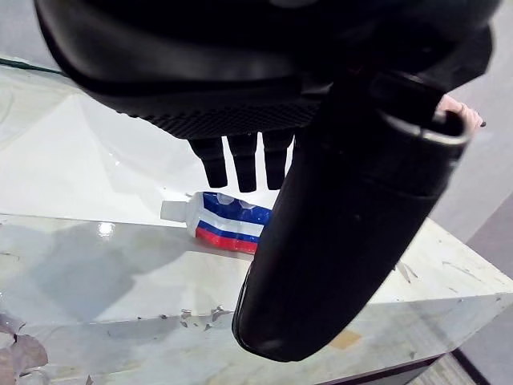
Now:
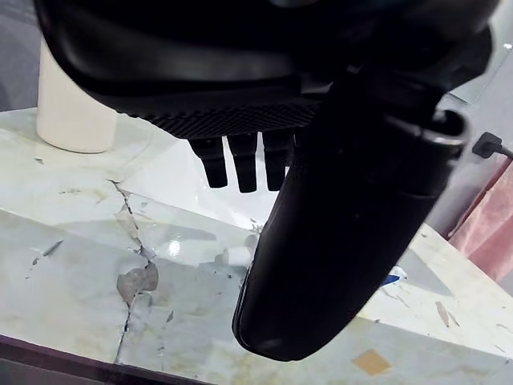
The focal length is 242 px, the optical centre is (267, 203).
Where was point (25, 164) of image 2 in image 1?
out of view
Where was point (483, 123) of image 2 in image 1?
hidden
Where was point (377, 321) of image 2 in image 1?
hidden
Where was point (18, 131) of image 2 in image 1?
out of view
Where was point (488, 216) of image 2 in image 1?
hidden
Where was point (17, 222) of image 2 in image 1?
out of view
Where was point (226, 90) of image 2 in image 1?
on the gripper
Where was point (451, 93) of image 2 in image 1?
hidden
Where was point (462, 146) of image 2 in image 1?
on the gripper
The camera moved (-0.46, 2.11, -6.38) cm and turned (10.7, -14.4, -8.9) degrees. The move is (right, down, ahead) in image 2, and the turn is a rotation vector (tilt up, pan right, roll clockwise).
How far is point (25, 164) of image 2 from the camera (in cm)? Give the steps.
Same point in image 1: out of view, so can't triangulate
Depth ~ 21.0 cm
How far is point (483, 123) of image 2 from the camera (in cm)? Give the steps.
Same point in image 1: hidden, so can't triangulate
Depth ~ 62.7 cm
